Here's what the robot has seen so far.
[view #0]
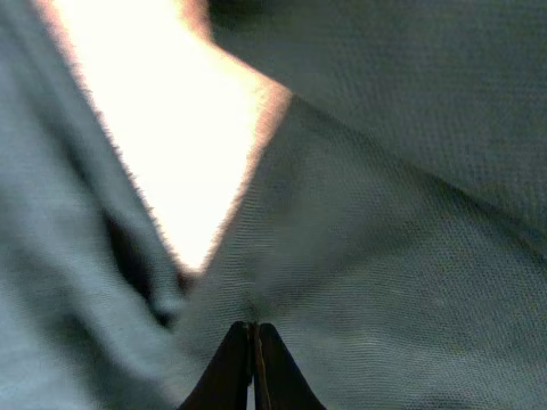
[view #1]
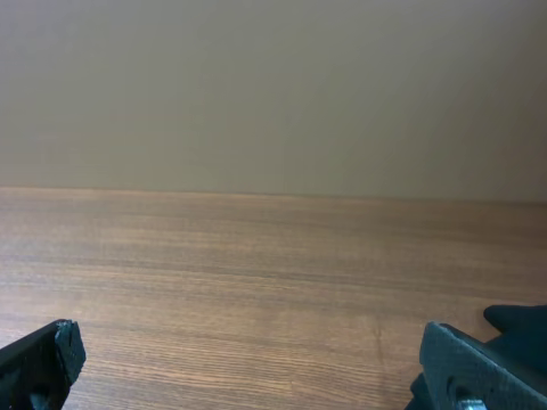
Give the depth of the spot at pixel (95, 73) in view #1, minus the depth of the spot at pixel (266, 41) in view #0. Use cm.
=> 47.6 cm
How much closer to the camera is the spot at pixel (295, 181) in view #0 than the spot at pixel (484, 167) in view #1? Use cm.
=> 49.1 cm
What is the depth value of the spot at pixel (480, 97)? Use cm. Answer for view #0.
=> 7.5 cm
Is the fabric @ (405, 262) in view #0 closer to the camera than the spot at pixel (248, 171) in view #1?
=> Yes
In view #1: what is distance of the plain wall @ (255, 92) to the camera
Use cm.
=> 55.5 cm
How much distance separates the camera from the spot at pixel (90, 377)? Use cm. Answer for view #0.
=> 13.9 cm
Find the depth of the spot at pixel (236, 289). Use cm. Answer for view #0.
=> 10.7 cm
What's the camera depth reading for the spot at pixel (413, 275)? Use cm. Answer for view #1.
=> 43.1 cm
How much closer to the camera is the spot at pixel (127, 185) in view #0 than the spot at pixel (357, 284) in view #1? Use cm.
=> 31.5 cm
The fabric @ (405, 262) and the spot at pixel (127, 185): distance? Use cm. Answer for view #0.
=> 7.7 cm
